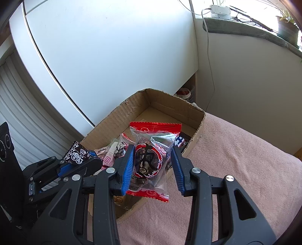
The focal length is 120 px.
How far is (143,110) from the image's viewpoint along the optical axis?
30.0 centimetres

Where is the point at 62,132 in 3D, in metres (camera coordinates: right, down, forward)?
(-0.323, 0.047, 0.328)

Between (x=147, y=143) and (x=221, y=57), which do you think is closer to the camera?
(x=147, y=143)

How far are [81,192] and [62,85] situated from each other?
0.753ft

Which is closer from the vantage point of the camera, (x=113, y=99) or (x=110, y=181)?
(x=110, y=181)

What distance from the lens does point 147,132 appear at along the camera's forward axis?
4.55 inches

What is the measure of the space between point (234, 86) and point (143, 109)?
1.687ft

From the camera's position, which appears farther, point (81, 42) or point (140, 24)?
point (140, 24)

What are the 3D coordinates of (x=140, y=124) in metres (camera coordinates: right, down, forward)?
(-0.012, 0.005, 0.119)

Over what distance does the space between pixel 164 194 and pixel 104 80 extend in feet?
0.886

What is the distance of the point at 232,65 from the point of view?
42.0cm

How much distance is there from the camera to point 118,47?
0.806ft

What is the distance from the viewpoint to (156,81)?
0.407 meters

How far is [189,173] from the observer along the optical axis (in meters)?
0.073

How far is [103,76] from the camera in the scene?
0.833 ft

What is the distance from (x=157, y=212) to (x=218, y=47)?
2.122ft

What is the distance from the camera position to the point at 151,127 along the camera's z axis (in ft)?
0.385
